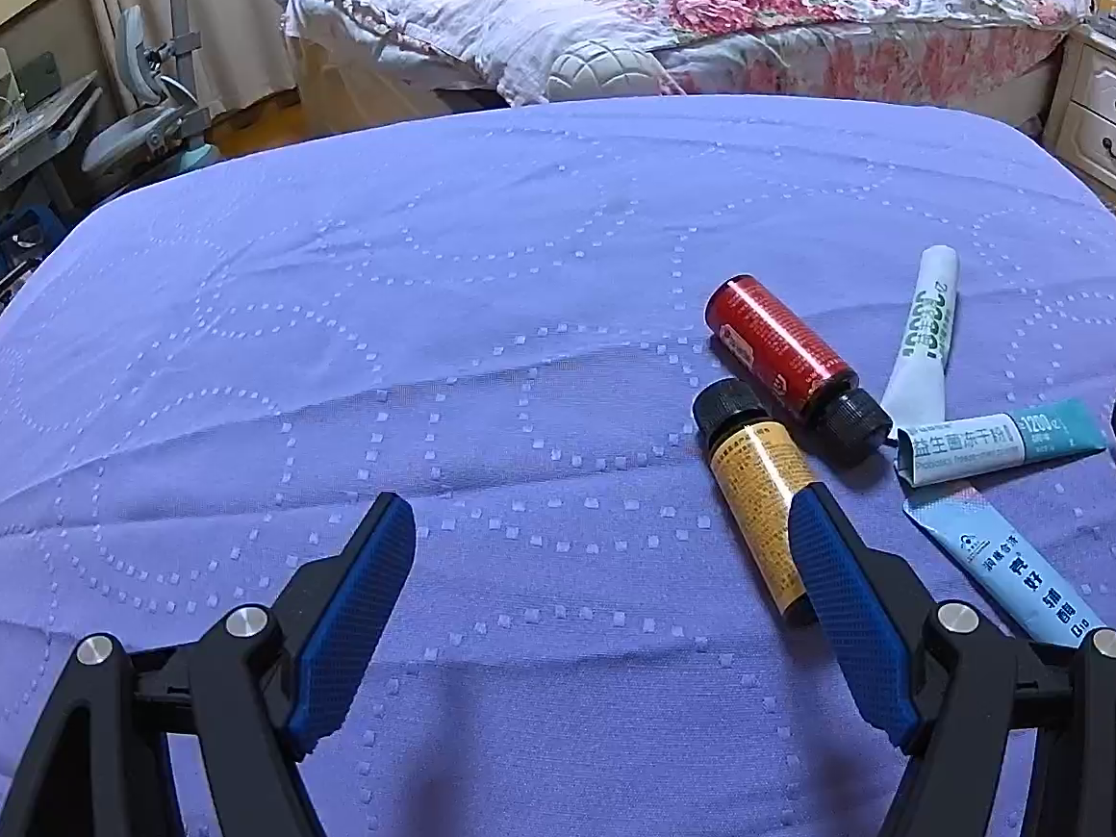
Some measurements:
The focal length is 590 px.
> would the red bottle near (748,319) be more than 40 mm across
no
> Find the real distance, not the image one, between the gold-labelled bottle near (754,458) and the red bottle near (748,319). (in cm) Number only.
5.4
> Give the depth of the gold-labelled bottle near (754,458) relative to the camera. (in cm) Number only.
14.6
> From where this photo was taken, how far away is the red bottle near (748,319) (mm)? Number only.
184
